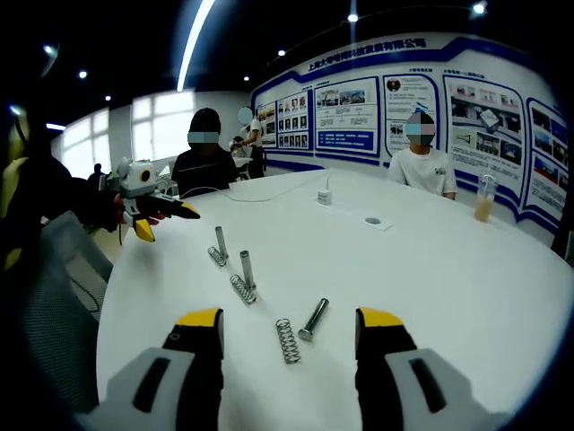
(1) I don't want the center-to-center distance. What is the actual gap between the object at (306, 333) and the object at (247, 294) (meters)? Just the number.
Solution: 0.075
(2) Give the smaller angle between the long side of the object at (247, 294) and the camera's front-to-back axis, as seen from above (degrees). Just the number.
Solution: 44
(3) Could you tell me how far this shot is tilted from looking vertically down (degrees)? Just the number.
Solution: 68
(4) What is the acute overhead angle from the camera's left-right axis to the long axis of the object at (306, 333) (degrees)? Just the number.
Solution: 63
